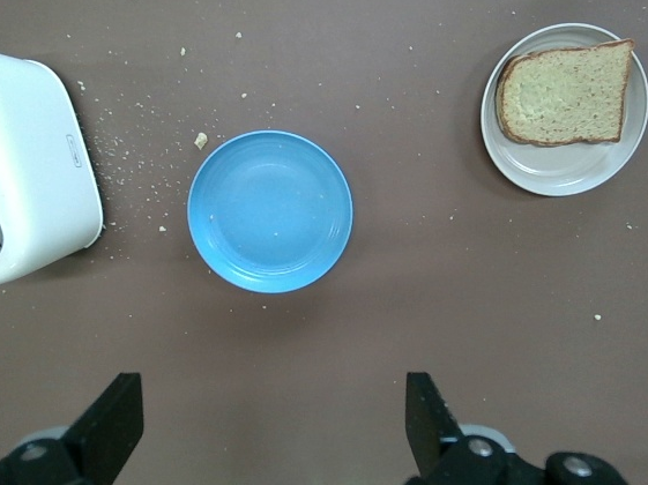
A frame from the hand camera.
Question: tool tip to the toaster, distance please
(Unit: centimeters)
Answer: 36.7

Question: What move in the plane at right angles to the fingers makes the tool tip face the blue plate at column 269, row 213 head-on? (Unit: centimeters)
Answer: left by 3.3; up by 2.7

Question: What's the distance from my viewpoint to the blue plate? (Unit: centimeters)
Answer: 55.7

